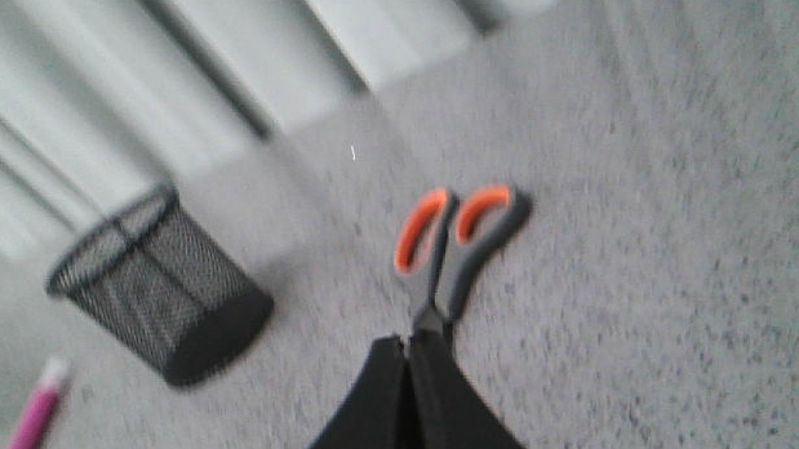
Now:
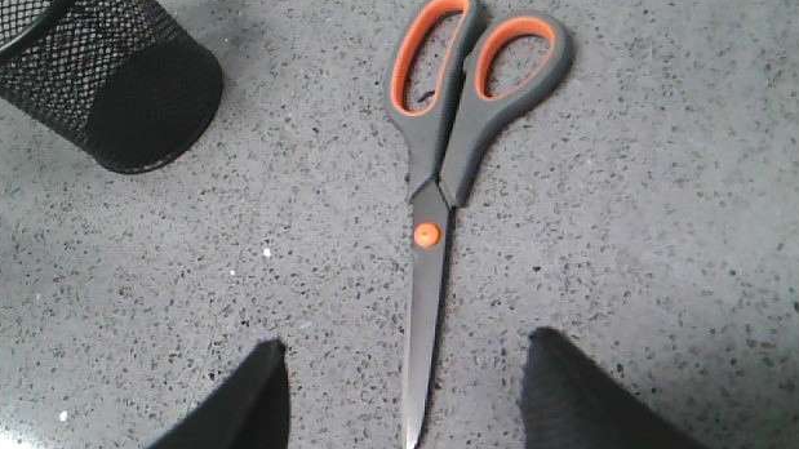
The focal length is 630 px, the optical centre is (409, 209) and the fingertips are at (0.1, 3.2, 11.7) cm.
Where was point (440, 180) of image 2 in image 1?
[435, 306]
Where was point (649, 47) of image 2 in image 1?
[585, 182]
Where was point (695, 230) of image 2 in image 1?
[645, 275]
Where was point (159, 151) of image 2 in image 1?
[218, 357]
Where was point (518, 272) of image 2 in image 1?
[507, 352]
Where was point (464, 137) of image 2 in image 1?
[450, 271]
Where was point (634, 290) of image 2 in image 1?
[605, 333]
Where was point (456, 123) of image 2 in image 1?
[444, 265]
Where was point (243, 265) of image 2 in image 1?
[279, 425]
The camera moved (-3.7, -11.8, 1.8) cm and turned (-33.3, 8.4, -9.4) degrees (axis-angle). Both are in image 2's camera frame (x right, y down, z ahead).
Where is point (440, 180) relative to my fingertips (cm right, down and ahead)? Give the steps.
Match in image 1: (435, 306)
Lens distortion: small
Without the rotation = (435, 306) rotated by (33.3, -8.4, 9.4) degrees = (353, -83)
Disparity in y = -83 - 180 = -263 px
Pixels from centre = -83 - 209 = -292 px
Depth = (focal length * move down - pixels from centre * move ahead) / disparity = (630 * (-11.8) - (-292) * 1.8) / (-263) = (-7434 - (-525.6)) / (-263) = -6908.4 / (-263) = 26.3 cm
Right of the camera = (x - centre x) * depth / focal length = (440 - 409) * 26.3 / 630 = 1.3 cm
Down from the camera = (y - centre y) * depth / focal length = (180 - 209) * 26.3 / 630 = -1.2 cm
Offset = (right, down, depth) - fingertips = (1.3, -1.2, 26.3) - (0.1, 3.2, 11.7) = (1.2, -4.4, 14.6) cm
Between the fingers? no
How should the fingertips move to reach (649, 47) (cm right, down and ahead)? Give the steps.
Match in image 1: (585, 182)
Lens distortion: small
Without the rotation = (585, 182) rotated by (33.3, -8.4, 9.4) degrees = (549, -204)
Disparity in y = -204 - 47 = -251 px
Pixels from centre = -204 - 209 = -413 px
Depth = (focal length * move down - pixels from centre * move ahead) / disparity = (630 * (-11.8) - (-413) * 1.8) / (-251) = (-7434 - (-743.4)) / (-251) = -6690.6 / (-251) = 26.7 cm
Right of the camera = (x - centre x) * depth / focal length = (649 - 409) * 26.7 / 630 = 10.2 cm
Down from the camera = (y - centre y) * depth / focal length = (47 - 209) * 26.7 / 630 = -6.9 cm
Offset = (right, down, depth) - fingertips = (10.2, -6.9, 26.7) - (0.1, 3.2, 11.7) = (10.1, -10.1, 15.0) cm
Between the fingers? no
